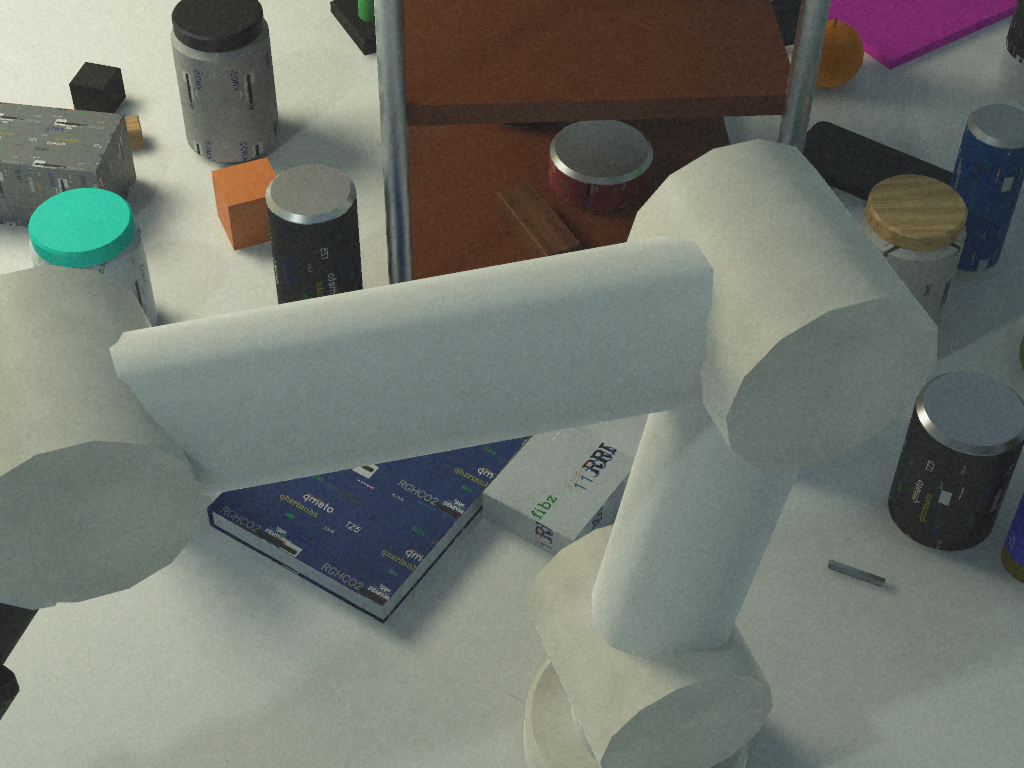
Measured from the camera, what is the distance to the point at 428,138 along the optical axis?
4.618ft

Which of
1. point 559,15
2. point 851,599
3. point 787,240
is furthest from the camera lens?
point 559,15

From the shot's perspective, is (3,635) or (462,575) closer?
(3,635)

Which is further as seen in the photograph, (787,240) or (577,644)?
(577,644)

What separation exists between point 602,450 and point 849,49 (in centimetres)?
51.4

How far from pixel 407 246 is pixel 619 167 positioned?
0.687 feet

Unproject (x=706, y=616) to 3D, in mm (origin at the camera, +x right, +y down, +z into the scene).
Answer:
(103, 123, 867)

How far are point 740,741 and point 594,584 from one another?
0.415 ft

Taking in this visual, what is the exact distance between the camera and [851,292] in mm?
699

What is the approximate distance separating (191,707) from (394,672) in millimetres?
130

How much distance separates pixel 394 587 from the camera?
1.082 meters

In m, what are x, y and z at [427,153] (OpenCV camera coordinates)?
(-0.072, -0.195, 1.394)

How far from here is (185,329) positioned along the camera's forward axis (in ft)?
2.424

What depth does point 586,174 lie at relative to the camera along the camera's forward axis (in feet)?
4.342

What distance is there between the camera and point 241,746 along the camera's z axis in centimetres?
102.2

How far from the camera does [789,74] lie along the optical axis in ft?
3.745

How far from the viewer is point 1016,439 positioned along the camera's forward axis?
1061 mm

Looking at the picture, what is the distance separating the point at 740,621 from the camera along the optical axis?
1092mm

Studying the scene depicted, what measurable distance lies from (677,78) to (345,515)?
0.386 m

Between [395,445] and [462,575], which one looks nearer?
[395,445]

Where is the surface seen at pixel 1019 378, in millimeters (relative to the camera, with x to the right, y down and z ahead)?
(385, -4, 1249)

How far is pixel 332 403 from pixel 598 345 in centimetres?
12.0

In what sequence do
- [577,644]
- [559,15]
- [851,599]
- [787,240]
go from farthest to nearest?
[559,15]
[851,599]
[577,644]
[787,240]
